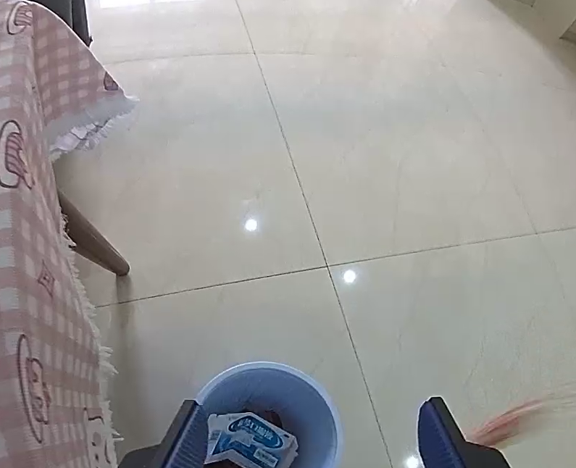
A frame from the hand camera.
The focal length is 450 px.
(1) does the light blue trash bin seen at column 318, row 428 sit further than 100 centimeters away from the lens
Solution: no
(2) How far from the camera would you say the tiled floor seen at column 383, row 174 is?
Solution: 128.1 centimeters
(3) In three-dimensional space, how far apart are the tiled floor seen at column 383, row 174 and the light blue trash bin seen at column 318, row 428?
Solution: 80.2 centimeters
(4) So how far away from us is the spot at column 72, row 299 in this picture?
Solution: 30.8 centimeters
